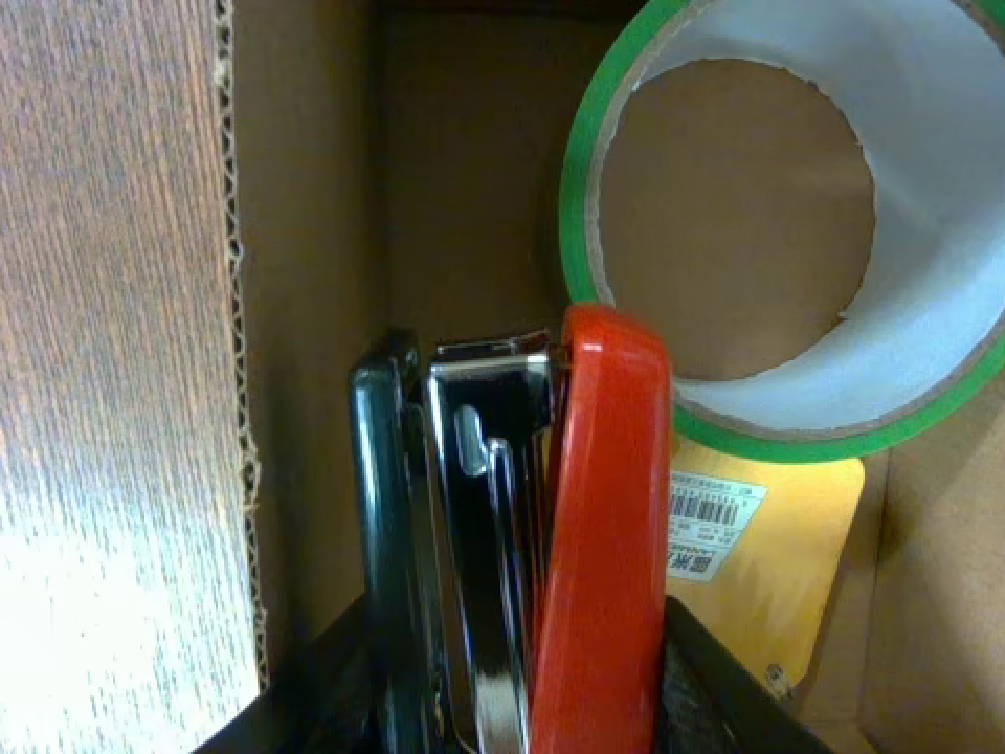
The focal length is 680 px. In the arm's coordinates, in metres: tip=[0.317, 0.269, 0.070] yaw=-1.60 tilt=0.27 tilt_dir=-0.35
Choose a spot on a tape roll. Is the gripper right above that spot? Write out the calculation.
Tape roll: pixel (934, 72)
Spot straight below the gripper: (520, 624)
Offset right in the image ≈ 0.081 m
Offset up in the image ≈ 0.085 m
Image right, in the arm's axes = (cos(yaw), sin(yaw)) = (cos(-1.60), sin(-1.60)) = (-0.029, -1.000)
Image up, in the arm's axes = (-sin(yaw), cos(yaw)) = (1.000, -0.029)
Move = offset right * image right + offset up * image up = 0.081 * (-0.029, -1.000) + 0.085 * (1.000, -0.029) = (0.083, -0.083) m
New position = tip + move = (0.317, 0.269) + (0.083, -0.083) = (0.400, 0.186) m
Length of the move = sqrt(0.083^2 + (-0.083)^2) = 0.117 m
Lined up (within 0.02 m)? 0.117 >= 0.02, so no
